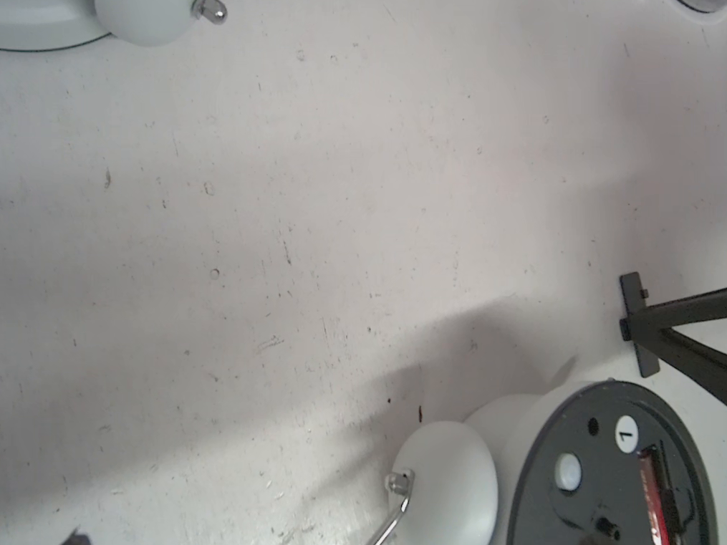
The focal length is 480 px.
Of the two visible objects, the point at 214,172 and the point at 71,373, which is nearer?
the point at 71,373

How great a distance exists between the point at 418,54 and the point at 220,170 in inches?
4.82

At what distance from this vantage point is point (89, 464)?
0.478ft

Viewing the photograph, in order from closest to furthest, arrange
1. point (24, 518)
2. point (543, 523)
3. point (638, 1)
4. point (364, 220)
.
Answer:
1. point (24, 518)
2. point (543, 523)
3. point (364, 220)
4. point (638, 1)

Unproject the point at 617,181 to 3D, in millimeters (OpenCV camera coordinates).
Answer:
(150, -52, 317)

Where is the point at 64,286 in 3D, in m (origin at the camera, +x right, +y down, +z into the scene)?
(-0.100, 0.005, 0.147)

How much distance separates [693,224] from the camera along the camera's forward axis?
1.159 feet

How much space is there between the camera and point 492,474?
17.1cm

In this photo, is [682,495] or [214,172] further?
[682,495]

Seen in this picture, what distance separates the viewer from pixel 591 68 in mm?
320

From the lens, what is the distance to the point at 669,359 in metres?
0.276

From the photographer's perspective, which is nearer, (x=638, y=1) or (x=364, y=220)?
(x=364, y=220)

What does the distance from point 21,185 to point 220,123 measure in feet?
0.245

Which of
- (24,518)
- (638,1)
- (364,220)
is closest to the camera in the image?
(24,518)

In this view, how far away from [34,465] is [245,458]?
69mm

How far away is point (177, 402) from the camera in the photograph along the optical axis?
0.534 feet

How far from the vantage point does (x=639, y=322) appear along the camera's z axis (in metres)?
0.290

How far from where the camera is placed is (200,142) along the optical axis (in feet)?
0.585

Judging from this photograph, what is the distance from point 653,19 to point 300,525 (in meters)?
0.382

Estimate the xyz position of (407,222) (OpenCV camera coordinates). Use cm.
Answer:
(1.9, -2.2, 22.8)

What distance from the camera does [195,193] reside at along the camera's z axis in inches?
6.88

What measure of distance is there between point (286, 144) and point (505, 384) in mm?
149

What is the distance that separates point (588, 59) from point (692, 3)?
120 mm
